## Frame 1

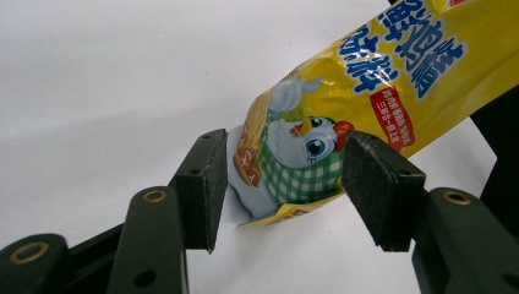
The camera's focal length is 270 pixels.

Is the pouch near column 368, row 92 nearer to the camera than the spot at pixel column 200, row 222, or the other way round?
The spot at pixel column 200, row 222 is nearer the lens.
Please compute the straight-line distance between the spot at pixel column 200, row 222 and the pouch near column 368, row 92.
Close to 3.9 inches.
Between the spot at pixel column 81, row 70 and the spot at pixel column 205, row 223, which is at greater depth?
The spot at pixel column 81, row 70 is more distant.
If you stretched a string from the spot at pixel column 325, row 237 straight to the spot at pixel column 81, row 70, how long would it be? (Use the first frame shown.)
Best guess: 8.6 inches.
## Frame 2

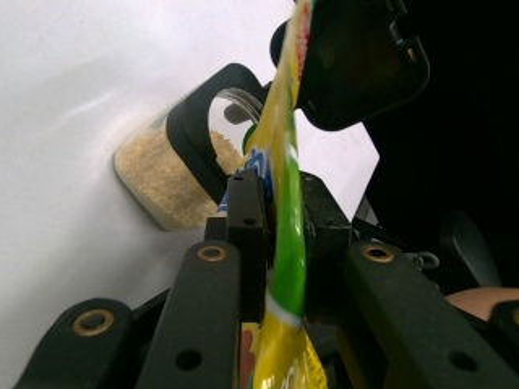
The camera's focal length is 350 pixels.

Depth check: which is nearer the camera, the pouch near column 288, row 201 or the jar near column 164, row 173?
The pouch is in front.
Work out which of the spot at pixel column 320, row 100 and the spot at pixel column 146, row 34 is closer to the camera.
The spot at pixel column 320, row 100 is the nearer one.
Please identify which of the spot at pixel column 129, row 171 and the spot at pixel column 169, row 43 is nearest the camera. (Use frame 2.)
The closer one is the spot at pixel column 129, row 171.
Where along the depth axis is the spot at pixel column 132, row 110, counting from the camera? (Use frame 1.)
Roughly 7.1 inches from the viewpoint.
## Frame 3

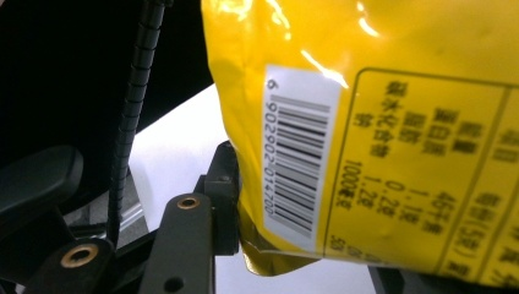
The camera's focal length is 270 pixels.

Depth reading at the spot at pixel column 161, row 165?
Somewhere near 13.5 inches.
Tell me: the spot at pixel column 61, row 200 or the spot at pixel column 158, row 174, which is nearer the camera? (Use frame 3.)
The spot at pixel column 61, row 200 is nearer the lens.
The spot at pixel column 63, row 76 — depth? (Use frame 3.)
28.3 inches or so.
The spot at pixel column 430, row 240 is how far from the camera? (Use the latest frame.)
It's about 2.6 inches away.
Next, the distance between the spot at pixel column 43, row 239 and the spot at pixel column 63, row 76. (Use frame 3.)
About 23.9 inches apart.
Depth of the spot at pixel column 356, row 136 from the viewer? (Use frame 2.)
Looks like 18.5 inches.
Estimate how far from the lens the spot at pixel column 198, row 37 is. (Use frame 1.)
The camera is 9.3 inches from the spot at pixel column 198, row 37.
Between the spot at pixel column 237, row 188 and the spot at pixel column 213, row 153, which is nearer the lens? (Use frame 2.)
The spot at pixel column 237, row 188 is closest.
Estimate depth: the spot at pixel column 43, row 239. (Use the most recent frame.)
11.0 inches from the camera.
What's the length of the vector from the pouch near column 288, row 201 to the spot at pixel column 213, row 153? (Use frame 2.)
About 3.8 inches, straight-line.
